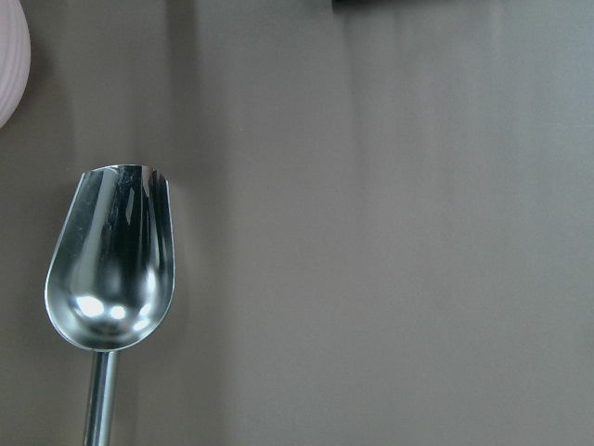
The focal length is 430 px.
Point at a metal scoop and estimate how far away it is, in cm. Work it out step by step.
Pixel: (109, 276)
Edge pixels: (45, 284), (161, 319)
Apparent size = √((161 − 45)² + (319 − 284)²) = 121 px
Real size ≈ 9.0 cm
Distance = focal length × real size / apparent size = 430 × 9.0 / 121 = 32.0 cm
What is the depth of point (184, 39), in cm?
35.7
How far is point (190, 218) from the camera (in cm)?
36.1
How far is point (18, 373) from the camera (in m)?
0.36
